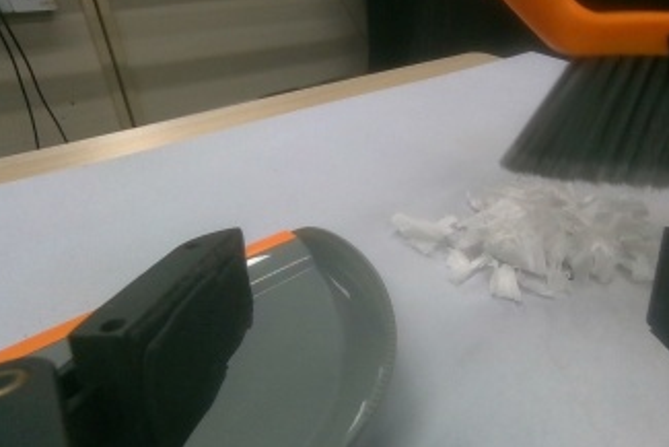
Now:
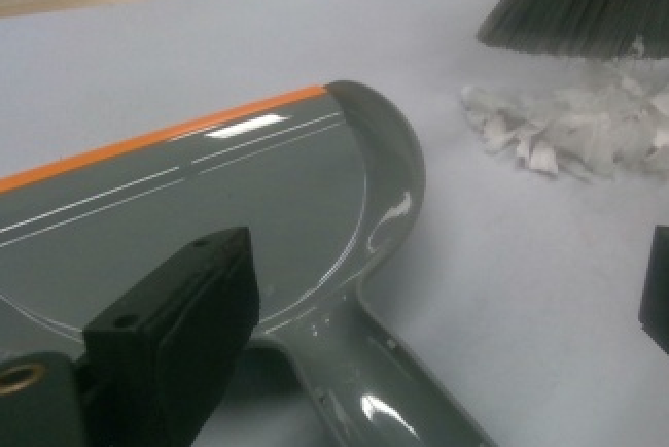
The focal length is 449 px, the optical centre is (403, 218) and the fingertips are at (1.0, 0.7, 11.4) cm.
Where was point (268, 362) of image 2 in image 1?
out of view
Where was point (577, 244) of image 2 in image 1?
[549, 371]
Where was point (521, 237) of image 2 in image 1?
[496, 370]
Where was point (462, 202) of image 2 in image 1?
[434, 339]
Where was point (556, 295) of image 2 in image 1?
[537, 430]
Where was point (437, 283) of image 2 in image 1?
[418, 433]
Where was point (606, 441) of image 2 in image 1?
out of view
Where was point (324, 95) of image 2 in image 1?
[294, 240]
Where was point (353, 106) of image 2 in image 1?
[320, 250]
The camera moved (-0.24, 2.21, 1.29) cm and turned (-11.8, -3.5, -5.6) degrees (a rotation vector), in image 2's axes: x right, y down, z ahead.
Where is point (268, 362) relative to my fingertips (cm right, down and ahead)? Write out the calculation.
In image 1: out of view, so can't triangulate
Estimated depth ≈ 14.9 cm
Right of the camera = (x - centre x) * depth / focal length = (268 - 403) * 14.9 / 449 = -4.5 cm
Down from the camera = (y - centre y) * depth / focal length = (362 - 218) * 14.9 / 449 = 4.8 cm
From the fingertips = (right, down, depth) - fingertips = (-4.5, 4.8, 14.9) - (1.0, 0.7, 11.4) = (-5.5, 4.1, 3.5) cm
Between the fingers? no
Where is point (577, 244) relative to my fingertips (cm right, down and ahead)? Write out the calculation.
In image 1: (549, 371)
Lens distortion: small
Corrected for the turn = (549, 371) rotated by (11.8, 3.5, 5.6) degrees = (561, 290)
Parallax in y = 290 - 244 = 46 px
Pixels from centre = 290 - 218 = 72 px
Depth = (focal length * move down - pixels from centre * move ahead) / parallax = (449 * 2.21 - 72 * 1.29) / 46 = (992.29 - 92.88) / 46 = 899.41 / 46 = 19.6 cm
Right of the camera = (x - centre x) * depth / focal length = (577 - 403) * 19.6 / 449 = 7.6 cm
Down from the camera = (y - centre y) * depth / focal length = (244 - 218) * 19.6 / 449 = 1.1 cm
From the fingertips = (right, down, depth) - fingertips = (7.6, 1.1, 19.6) - (1.0, 0.7, 11.4) = (6.6, 0.4, 8.2) cm
Between the fingers? no
